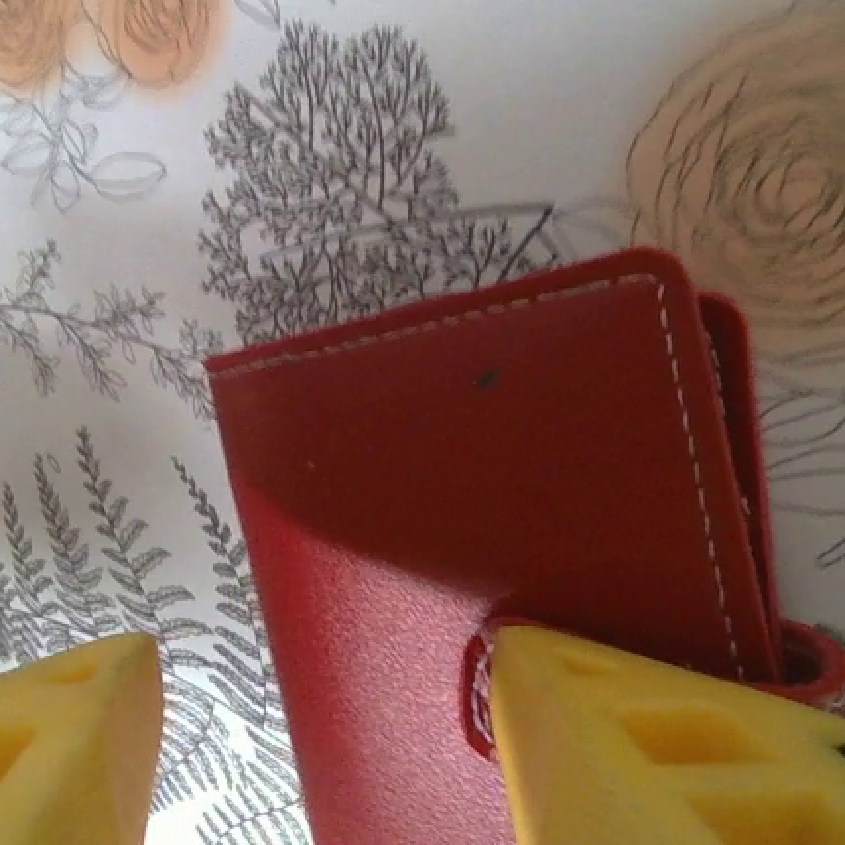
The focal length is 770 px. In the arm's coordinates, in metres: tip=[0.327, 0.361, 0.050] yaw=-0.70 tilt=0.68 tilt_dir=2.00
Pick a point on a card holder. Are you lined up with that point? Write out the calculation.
Card holder: at (471, 491)
Where the gripper would land if it went straight down: (382, 624)
Gap right in the image ≈ 0.013 m
Gap up in the image ≈ 0.022 m
Image right, in the arm's axes = (cos(yaw), sin(yaw)) = (cos(-0.70), sin(-0.70)) = (0.765, -0.644)
Image up, in the arm's axes = (-sin(yaw), cos(yaw)) = (0.644, 0.765)
Move = gap right × image right + gap up × image up = 0.013 × (0.765, -0.644) + 0.022 × (0.644, 0.765) = (0.024, 0.008) m
Goal = tip + move = (0.327, 0.361) + (0.024, 0.008) = (0.351, 0.369) m
Length of the move = √(0.024² + 0.008²) = 0.025 m
Lined up (within 0.02 m)? 0.025 ≥ 0.02, so no
